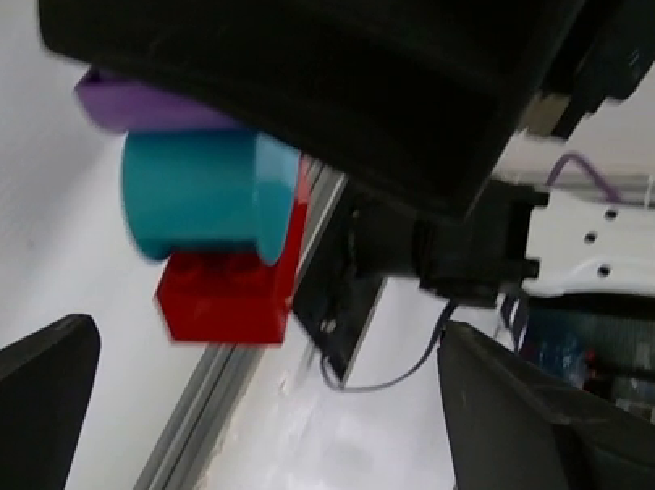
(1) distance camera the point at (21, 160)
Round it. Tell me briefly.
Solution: 27 cm, roughly.
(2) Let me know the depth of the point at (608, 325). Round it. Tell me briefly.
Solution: About 448 cm from the camera.
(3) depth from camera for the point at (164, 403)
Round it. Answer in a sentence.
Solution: The point at (164, 403) sits about 35 cm away.
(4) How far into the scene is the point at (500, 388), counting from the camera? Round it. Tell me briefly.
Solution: 11 cm, roughly.
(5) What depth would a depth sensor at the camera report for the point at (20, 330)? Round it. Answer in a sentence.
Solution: I'd estimate 27 cm.
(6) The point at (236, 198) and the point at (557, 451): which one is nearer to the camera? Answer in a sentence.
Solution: It's the point at (557, 451).
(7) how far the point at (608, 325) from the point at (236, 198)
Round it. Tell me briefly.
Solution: 479 cm or so.
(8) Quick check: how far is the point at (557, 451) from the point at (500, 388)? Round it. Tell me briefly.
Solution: Close to 2 cm.
